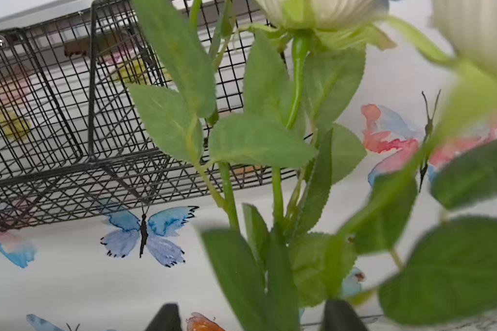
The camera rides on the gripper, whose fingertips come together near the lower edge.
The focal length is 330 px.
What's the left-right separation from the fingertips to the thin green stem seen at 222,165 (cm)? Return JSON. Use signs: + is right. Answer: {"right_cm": -1.2}
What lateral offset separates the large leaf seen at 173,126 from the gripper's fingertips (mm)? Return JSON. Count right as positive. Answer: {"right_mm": -35}
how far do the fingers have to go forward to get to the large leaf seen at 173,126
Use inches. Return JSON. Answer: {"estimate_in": 3.1}
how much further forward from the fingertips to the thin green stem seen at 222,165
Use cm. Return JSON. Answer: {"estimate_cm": 7.1}
